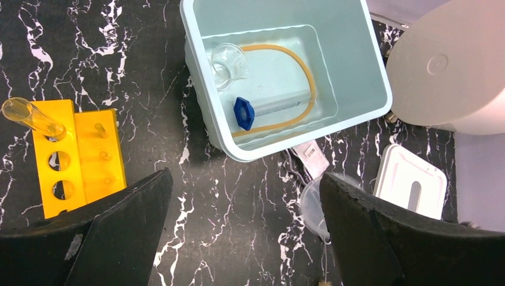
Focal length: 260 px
The small white tag @ column 307, row 150 lies ahead of the gripper tips, along the gripper axis, by 0.225 m.
Horizontally, the tan rubber tube is offset from the gripper to the right.
The horizontal offset in the image from the tool tip to the small white tag @ column 307, row 150 is 0.116 m to the right.
Along where the gripper points, the separation between its tips and the tan rubber tube is 0.361 m.
Ignoring sideways offset, the blue cap is ahead of the fingertips along the tool axis by 0.238 m.
